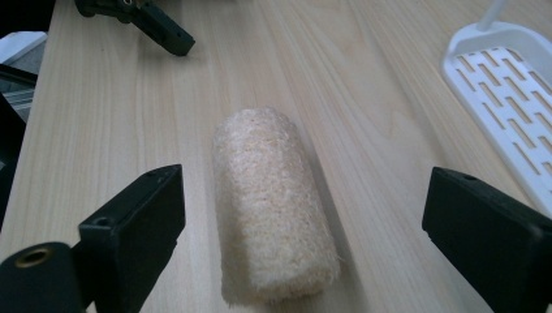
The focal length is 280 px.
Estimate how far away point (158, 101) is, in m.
0.206
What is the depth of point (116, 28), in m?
0.255
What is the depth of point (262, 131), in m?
0.131
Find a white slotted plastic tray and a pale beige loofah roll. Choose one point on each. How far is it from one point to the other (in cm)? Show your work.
White slotted plastic tray: at (497, 61), depth ≈ 20.0 cm
Pale beige loofah roll: at (280, 262), depth ≈ 9.9 cm
Offset across the image ≈ 18.8 cm
Depth offset = 20.0 - 9.9 = 10.1 cm
Straight-line distance = √(offset across the image² + depth offset²) = √(18.8² + 10.1²) = 21.3 cm
